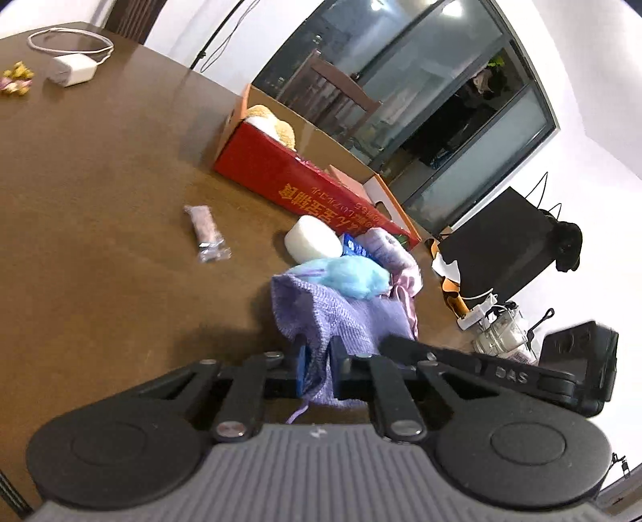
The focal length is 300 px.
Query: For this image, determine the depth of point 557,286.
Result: Looks like 214.0 centimeters.
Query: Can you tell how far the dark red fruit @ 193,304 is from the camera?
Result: I'd need a view that shows the dark red fruit, and this one doesn't.
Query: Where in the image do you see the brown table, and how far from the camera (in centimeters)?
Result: 100,209, 17.6 centimeters
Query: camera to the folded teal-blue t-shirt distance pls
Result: I can't find the folded teal-blue t-shirt in this picture.
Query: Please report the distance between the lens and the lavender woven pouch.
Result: The depth is 14.7 centimeters.
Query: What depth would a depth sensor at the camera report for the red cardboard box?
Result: Maybe 35.6 centimeters.
